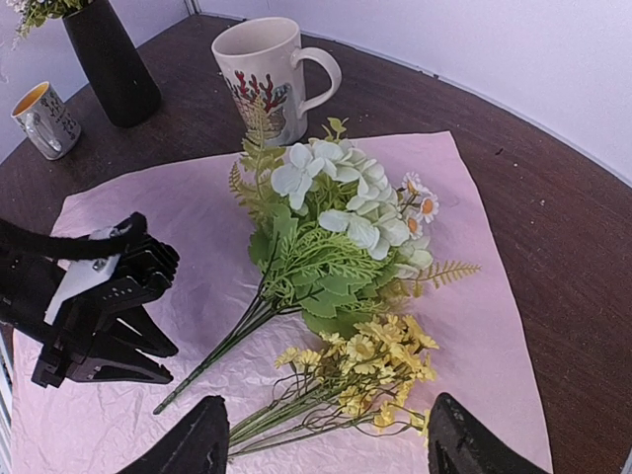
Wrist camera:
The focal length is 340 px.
Quick check: is the cream mug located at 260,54 within 0.4 m of the fingertips on the gripper, as the crow flies? Answer yes or no. Yes.
Would a person carrying the cream mug over to the pink paper located at 91,429 have to move it toward the right or the left side of the photo? left
For reaching the pink paper located at 91,429, does the cream mug go up or down in the picture? down
